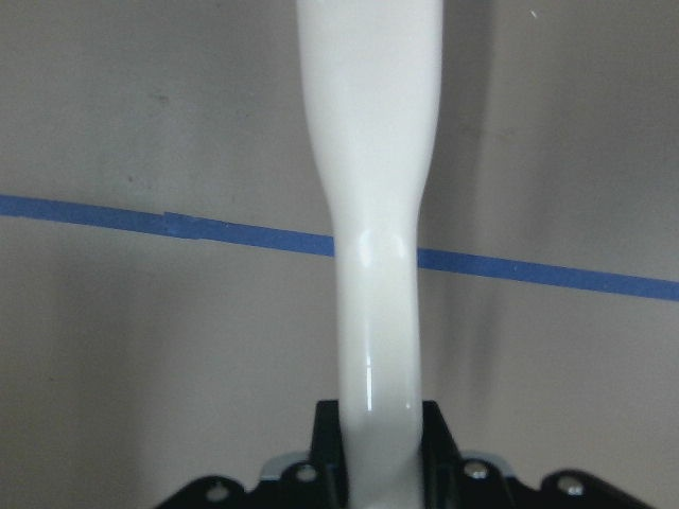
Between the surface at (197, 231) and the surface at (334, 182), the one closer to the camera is the surface at (334, 182).
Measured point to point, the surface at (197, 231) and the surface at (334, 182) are 12.6 cm apart.
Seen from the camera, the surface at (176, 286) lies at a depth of 24.4 cm.
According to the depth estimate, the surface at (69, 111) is 22.8 cm from the camera.
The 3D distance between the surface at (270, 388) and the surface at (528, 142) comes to 17.7 cm.
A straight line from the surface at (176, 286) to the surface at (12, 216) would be 8.4 cm long.
